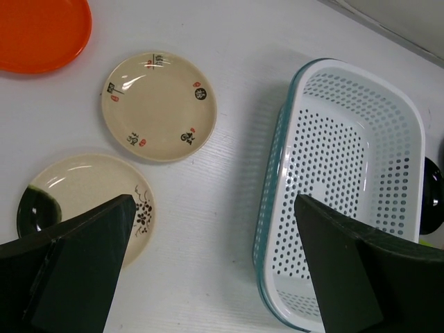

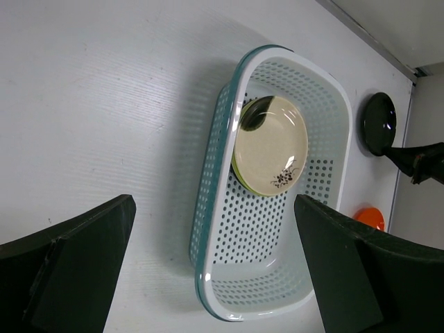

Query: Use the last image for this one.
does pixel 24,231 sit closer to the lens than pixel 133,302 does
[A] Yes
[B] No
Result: A
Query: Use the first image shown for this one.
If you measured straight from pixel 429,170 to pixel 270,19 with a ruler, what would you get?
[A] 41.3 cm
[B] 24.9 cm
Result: A
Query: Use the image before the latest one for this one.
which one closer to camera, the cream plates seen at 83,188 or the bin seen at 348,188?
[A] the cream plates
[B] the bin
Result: A
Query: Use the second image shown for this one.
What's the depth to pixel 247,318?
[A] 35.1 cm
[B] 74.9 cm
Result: A
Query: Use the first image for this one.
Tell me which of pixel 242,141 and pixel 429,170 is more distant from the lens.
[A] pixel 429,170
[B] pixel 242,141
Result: A
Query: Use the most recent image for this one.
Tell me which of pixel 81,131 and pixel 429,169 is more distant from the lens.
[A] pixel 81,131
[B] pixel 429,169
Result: B
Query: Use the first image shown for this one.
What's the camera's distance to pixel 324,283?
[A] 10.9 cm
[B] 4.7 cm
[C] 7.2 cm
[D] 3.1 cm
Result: A
